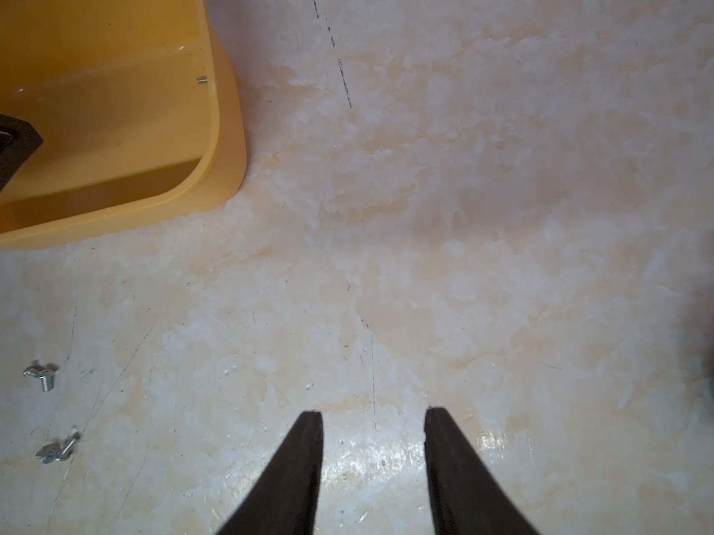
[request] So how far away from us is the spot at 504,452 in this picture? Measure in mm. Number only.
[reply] 228
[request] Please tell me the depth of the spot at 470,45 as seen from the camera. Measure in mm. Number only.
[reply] 250
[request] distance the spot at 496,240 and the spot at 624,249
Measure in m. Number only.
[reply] 0.099
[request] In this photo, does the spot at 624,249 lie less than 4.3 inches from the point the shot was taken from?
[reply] No
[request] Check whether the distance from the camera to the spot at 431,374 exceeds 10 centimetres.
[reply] Yes
